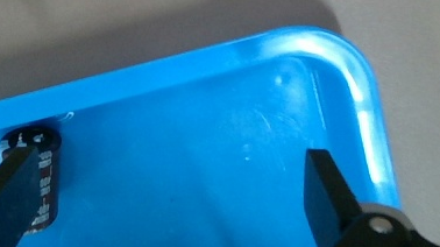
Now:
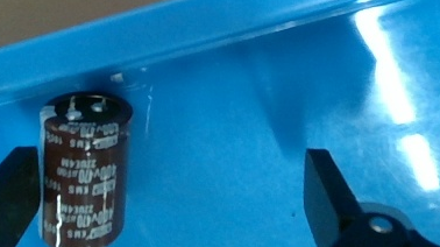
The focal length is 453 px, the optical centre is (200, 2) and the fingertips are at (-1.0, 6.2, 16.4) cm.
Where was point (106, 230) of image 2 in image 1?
[45, 218]
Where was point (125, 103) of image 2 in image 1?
[56, 133]
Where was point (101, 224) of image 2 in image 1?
[42, 214]
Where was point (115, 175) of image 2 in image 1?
[50, 183]
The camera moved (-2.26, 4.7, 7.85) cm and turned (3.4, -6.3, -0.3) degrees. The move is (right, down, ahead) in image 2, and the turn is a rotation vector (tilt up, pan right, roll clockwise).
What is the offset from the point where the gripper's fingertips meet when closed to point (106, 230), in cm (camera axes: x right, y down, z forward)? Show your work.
In image 1: (45, 218)
Lens distortion: small, but the point shifts too little to triangulate reliably
Depth by eye: about 14.7 cm
Right of the camera = (x - centre x) * depth / focal length = (106 - 200) * 14.7 / 453 = -3.1 cm
Down from the camera = (y - centre y) * depth / focal length = (230 - 2) * 14.7 / 453 = 7.4 cm
From the fingertips = (right, down, depth) - fingertips = (-3.1, 7.4, 14.7) - (-1.0, 6.2, 16.4) = (-2.1, 1.2, -1.7) cm
Would closing now pinch that exact spot? maybe
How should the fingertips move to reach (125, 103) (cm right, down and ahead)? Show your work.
In image 1: (56, 133)
Lens distortion: small
Without the rotation = (56, 133) rotated by (-3.4, 6.3, 0.3) degrees = (106, 158)
Parallax in y = 158 - 103 = 55 px
Pixels from centre = 158 - 2 = 156 px
Depth = (focal length * move down - pixels from centre * move ahead) / parallax = (453 * 4.7 - 156 * 7.85) / 55 = (2129.1 - 1224.6) / 55 = 904.5 / 55 = 16.4 cm
Right of the camera = (x - centre x) * depth / focal length = (125 - 200) * 16.4 / 453 = -2.7 cm
Down from the camera = (y - centre y) * depth / focal length = (103 - 2) * 16.4 / 453 = 3.7 cm
From the fingertips = (right, down, depth) - fingertips = (-2.7, 3.7, 16.4) - (-1.0, 6.2, 16.4) = (-1.7, -2.5, 0.0) cm
Would closing now pinch that exact spot? no
